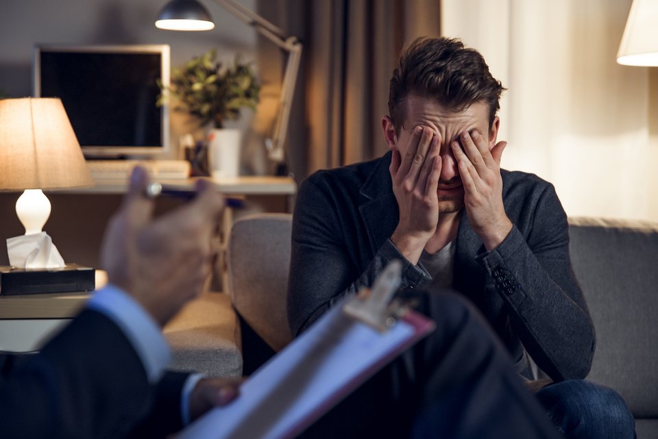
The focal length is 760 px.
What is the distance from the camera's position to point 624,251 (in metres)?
1.74

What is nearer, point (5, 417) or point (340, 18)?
point (5, 417)

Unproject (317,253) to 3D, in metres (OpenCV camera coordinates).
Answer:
(-0.02, 0.06, 1.43)

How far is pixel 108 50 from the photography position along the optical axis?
296cm

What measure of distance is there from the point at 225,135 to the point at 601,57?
55.8 inches

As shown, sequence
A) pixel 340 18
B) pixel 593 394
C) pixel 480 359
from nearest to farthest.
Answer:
pixel 480 359 → pixel 593 394 → pixel 340 18

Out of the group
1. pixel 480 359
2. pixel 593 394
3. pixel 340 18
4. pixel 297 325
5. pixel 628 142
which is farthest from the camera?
pixel 340 18

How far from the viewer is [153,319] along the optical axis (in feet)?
2.21

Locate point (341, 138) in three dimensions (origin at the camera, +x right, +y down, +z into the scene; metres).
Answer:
(0.05, -0.31, 2.96)

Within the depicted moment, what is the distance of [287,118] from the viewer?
9.72 ft

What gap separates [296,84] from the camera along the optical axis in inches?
123

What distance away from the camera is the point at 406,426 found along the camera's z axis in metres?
0.88

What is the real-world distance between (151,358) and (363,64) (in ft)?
7.48

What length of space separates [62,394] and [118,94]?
98.6 inches

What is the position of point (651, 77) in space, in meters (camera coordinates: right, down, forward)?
(1.05, -0.46, 2.47)

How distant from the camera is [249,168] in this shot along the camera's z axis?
326 centimetres

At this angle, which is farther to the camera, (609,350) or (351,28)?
(351,28)

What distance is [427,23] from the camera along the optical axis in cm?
257

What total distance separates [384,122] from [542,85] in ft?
3.84

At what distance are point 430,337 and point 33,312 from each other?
1.15m

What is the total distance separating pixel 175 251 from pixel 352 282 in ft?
2.59

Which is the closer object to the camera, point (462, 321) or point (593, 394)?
point (462, 321)

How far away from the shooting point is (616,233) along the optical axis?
1766mm
